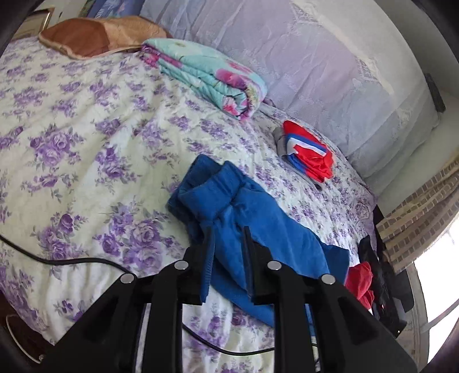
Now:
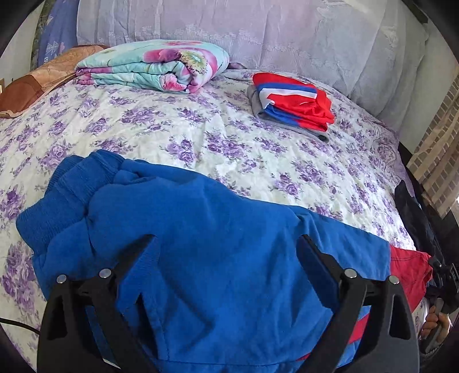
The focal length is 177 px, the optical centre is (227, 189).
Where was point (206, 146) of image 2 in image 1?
[256, 174]
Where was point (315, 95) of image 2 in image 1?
[324, 153]
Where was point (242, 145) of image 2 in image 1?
[273, 179]
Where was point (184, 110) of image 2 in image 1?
[241, 137]
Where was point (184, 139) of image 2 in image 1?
[245, 164]
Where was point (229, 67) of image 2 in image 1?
[263, 101]
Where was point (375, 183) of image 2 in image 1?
[346, 231]
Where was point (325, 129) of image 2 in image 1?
[321, 181]
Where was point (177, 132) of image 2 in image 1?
[241, 156]
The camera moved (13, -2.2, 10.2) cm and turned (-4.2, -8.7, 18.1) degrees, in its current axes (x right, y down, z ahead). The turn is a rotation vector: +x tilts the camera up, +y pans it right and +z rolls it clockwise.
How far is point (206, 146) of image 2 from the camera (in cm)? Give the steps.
Match in image 1: (256, 174)
Lens distortion: small
Corrected for the turn = (256, 174) rotated by (4.2, 8.7, -18.1) degrees = (276, 147)
Disparity in x = 276 - 206 = 70 px
Pixels from centre = 276 - 227 = 49 px
Depth = (focal length · move right - pixels from centre · move ahead) / disparity = (177 · 13 - 49 · 10.2) / 70 = (2301 - 499.8) / 70 = 1801.2 / 70 = 25.7 cm
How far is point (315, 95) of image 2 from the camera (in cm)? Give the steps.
Match in image 1: (324, 153)
Lens distortion: too large to triangulate
Estimated depth ≈ 41.5 cm
